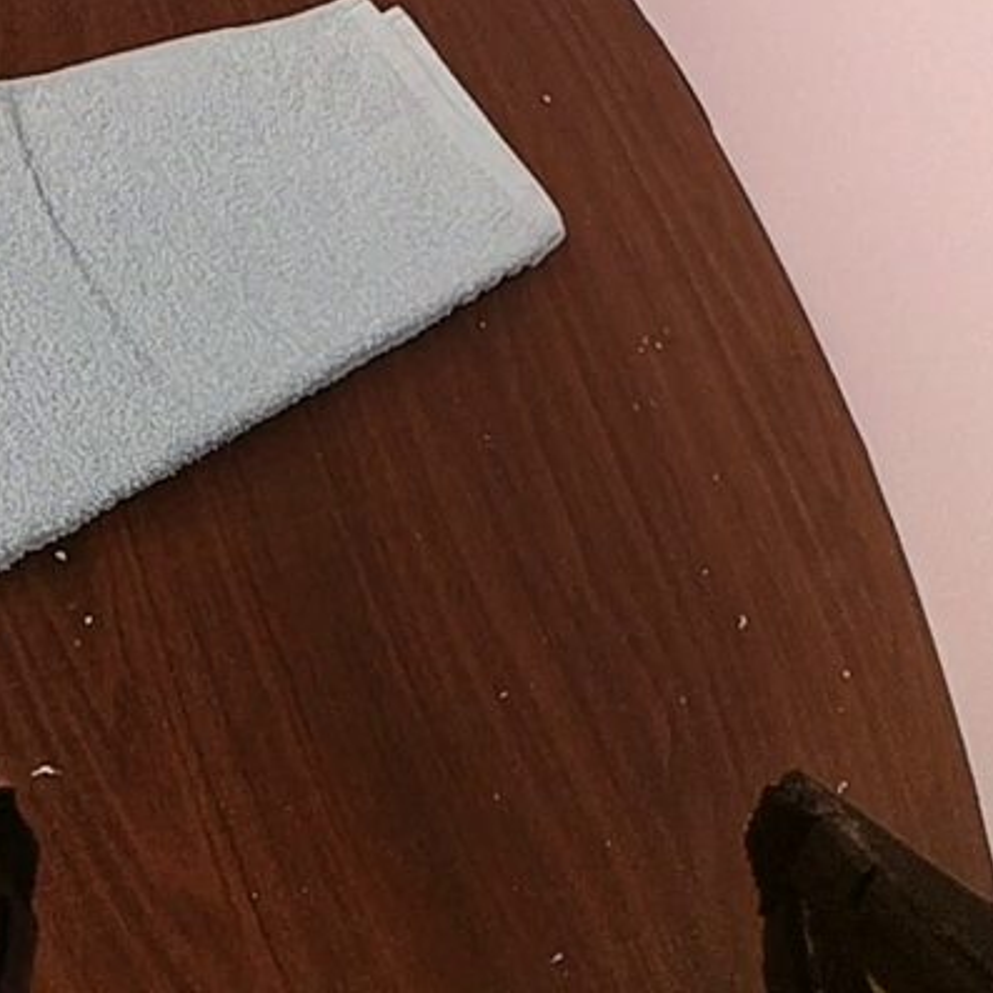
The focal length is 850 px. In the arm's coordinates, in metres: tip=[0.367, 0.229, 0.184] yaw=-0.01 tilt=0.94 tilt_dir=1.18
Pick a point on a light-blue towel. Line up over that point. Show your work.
Light-blue towel: pixel (56, 281)
Where the gripper would land: (145, 786)
Error right in the picture ~ -0.046 m
Error up in the picture ~ 0.158 m
Picture right, in the arm's axes = (cos(yaw), sin(yaw)) = (cos(-0.01), sin(-0.01)) = (1.000, -0.010)
Picture up, in the arm's axes = (-sin(yaw), cos(yaw)) = (0.010, 1.000)
Move = error right * picture right + error up * picture up = -0.046 * (1.000, -0.010) + 0.158 * (0.010, 1.000) = (-0.044, 0.158) m
Target = tip + move = (0.367, 0.229) + (-0.044, 0.158) = (0.323, 0.387) m
Length of the move = sqrt((-0.044)**2 + 0.158**2) = 0.164 m
Lined up before moving (within 0.02 m)? 0.164 >= 0.02, so no
